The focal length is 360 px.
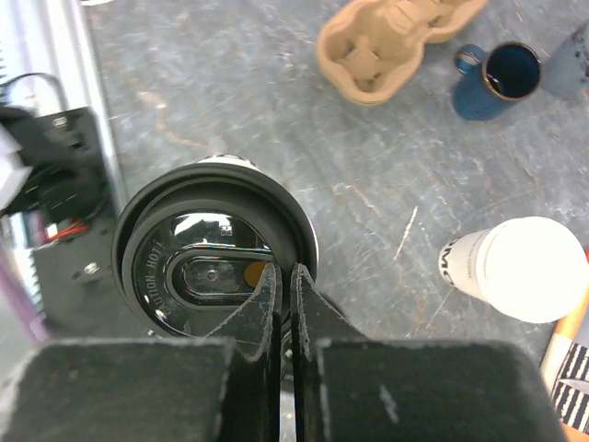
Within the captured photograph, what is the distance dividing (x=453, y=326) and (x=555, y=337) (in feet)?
0.391

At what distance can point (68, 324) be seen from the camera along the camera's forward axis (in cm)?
40.5

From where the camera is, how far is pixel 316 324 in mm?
86

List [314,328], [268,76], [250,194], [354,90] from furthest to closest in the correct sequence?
[268,76] → [354,90] → [250,194] → [314,328]

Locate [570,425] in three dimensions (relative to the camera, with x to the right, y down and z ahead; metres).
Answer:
(0.324, 0.238, 0.418)

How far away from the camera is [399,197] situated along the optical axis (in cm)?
43.5

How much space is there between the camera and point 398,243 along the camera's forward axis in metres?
0.431

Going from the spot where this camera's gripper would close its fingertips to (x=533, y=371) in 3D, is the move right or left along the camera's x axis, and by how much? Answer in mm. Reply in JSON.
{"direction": "right", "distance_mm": 24}

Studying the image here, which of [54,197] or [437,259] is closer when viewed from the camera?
[54,197]

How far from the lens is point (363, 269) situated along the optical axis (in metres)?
0.427

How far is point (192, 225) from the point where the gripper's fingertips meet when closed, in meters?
0.046

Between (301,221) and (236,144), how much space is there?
0.293m

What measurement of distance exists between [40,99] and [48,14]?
0.108 metres

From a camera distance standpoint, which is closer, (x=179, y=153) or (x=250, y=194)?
(x=250, y=194)

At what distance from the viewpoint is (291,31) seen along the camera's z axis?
44.6 centimetres

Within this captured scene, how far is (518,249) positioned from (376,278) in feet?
0.521

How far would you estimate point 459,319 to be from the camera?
16.79 inches

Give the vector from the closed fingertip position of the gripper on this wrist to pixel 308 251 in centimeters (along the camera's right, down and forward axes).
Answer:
(0.9, -0.7, 2.0)

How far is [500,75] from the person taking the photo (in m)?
0.406

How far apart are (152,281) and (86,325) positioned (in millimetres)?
311

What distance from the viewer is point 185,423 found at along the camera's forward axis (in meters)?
0.030

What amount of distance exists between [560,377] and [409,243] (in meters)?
0.236

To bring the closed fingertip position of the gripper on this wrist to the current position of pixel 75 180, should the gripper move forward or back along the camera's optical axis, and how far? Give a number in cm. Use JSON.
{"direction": "forward", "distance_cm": 17.6}

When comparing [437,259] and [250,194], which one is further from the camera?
[437,259]

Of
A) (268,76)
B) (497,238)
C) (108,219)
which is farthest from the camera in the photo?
(268,76)

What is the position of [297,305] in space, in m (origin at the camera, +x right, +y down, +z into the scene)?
(0.001, 0.023, 0.101)

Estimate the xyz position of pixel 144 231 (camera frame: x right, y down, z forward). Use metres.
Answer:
(-0.062, 0.004, 0.150)
